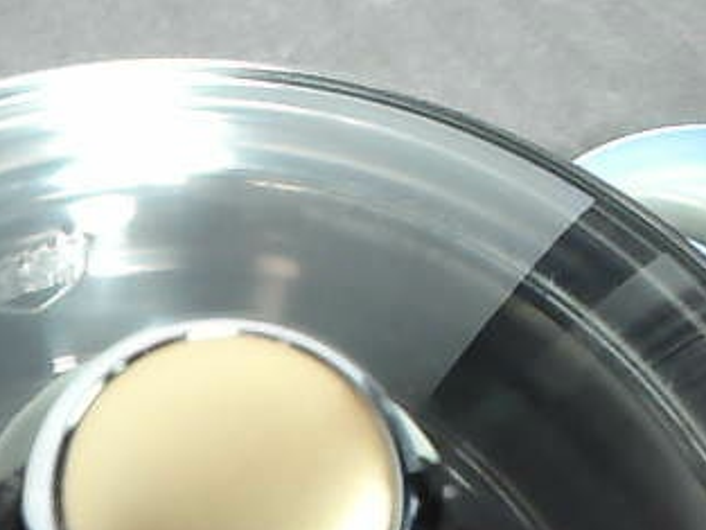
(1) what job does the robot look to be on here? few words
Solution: Probably handling a pot lid
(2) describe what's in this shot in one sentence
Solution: A close-up of a shiny see-through lid with a gold-coloured round knob, on a grey surface, with part of another glossy round item at the right edge.
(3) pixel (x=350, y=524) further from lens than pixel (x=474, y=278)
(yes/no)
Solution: no
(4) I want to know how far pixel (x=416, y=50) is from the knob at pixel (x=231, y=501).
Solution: Roughly 36.3 centimeters.
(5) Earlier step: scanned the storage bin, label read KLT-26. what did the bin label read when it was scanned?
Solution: The bin label read KLT-26.
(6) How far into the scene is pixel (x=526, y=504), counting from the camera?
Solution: About 21.4 centimeters.
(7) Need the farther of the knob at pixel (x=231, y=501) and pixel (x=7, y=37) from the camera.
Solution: My answer is pixel (x=7, y=37).
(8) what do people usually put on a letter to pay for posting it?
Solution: A postage stamp
